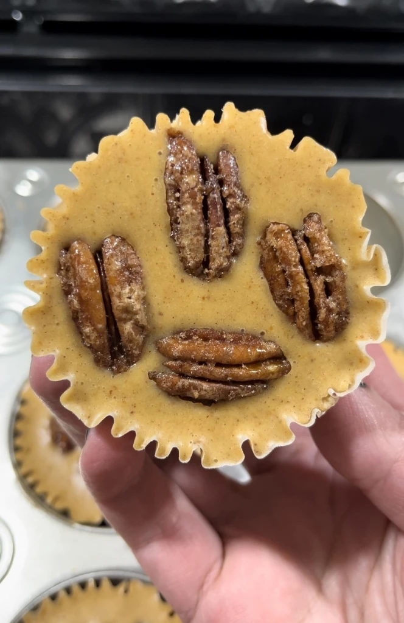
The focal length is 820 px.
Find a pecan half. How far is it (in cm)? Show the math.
Location: (204, 208)
Opposite edges: (184, 137), (216, 276)
Apparent size = √((216 - 184)² + (276 - 137)²) = 143 px
Real size ≈ 2.9 cm
Distance from the camera = focal length · real size / apparent size = 820 · 2.9 / 143 = 16.6 cm
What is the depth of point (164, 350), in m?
0.17
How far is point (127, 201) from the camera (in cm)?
16.7
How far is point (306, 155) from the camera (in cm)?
16.8
